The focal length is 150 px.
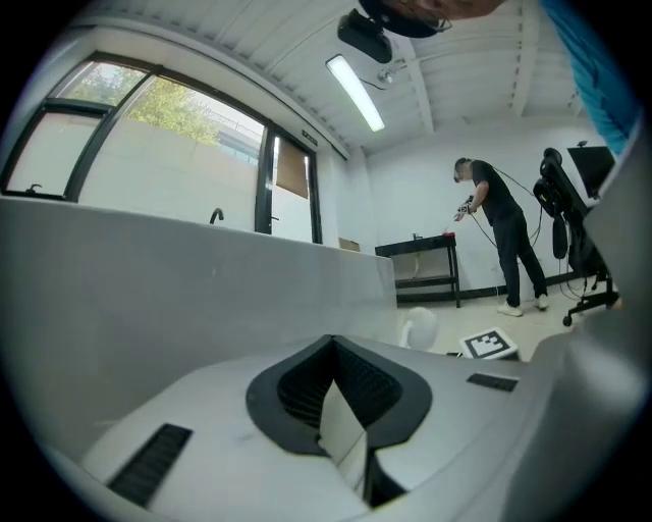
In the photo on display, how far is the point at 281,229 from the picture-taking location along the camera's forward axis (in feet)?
5.575

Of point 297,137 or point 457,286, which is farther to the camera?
point 297,137

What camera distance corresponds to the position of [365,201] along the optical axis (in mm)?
2435

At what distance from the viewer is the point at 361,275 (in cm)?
40.3

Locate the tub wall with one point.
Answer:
(152, 296)

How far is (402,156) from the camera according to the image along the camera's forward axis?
7.311 feet

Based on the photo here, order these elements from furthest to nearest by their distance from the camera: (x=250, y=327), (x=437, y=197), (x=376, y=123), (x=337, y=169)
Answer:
(x=337, y=169), (x=437, y=197), (x=376, y=123), (x=250, y=327)

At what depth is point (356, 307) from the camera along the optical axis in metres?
0.354

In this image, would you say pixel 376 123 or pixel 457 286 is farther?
pixel 376 123

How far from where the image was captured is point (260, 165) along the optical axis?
5.022 feet

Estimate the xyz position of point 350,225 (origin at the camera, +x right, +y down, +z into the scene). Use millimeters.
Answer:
(348, -499, 2357)

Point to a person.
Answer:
[499,245]

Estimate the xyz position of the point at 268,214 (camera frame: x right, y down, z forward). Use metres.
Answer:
(-0.643, -0.461, 1.548)

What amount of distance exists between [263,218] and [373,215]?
5.515ft

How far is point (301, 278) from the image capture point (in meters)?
0.229

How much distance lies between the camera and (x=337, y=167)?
235.0 cm

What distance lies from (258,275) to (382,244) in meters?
2.446

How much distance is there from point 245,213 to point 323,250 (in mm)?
1431

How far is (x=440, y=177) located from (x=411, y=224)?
887 mm
